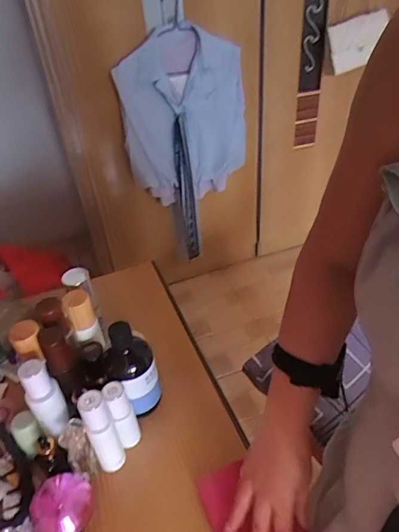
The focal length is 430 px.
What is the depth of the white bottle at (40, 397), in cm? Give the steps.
Endpoints: (26, 361), (62, 433)
Physical size ≈ 10.5 cm
Size in pixels = √((62 − 26)² + (433 − 361)²) = 80 px
Distance = focal length × physical size / size in pixels = 430 × 10.5 / 80 = 56.4 cm
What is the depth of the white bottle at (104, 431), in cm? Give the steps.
Endpoints: (86, 391), (117, 471)
Physical size ≈ 11.0 cm
Size in pixels = √((117 − 86)² + (471 − 391)²) = 86 px
Distance = focal length × physical size / size in pixels = 430 × 11.0 / 86 = 55.0 cm
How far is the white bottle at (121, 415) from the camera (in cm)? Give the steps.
Endpoints: (109, 382), (135, 446)
Physical size ≈ 9.4 cm
Size in pixels = √((135 − 109)² + (446 − 382)²) = 69 px
Distance = focal length × physical size / size in pixels = 430 × 9.4 / 69 = 58.6 cm
